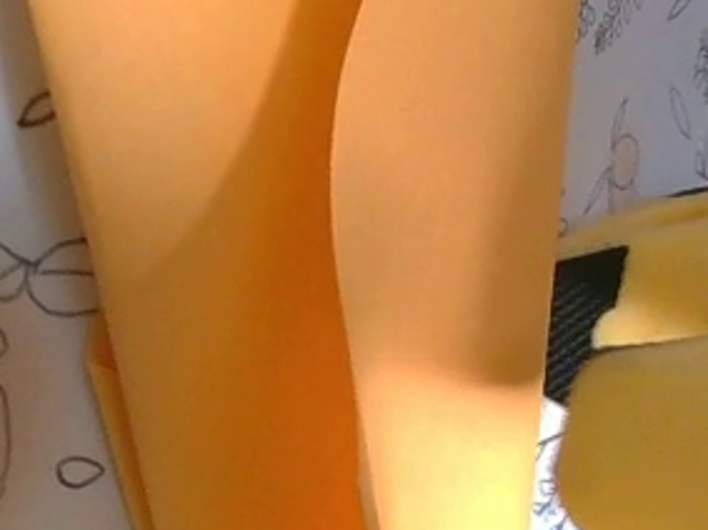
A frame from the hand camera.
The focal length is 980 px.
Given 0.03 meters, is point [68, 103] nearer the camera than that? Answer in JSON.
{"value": false}
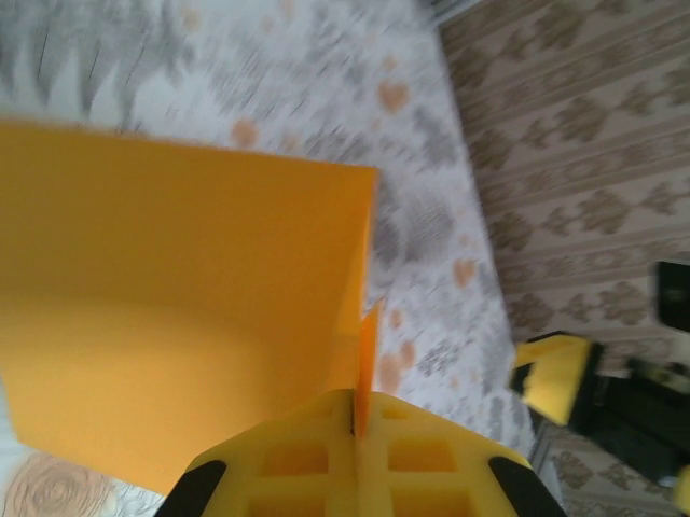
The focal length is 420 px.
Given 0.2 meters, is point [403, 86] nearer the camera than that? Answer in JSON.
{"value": false}
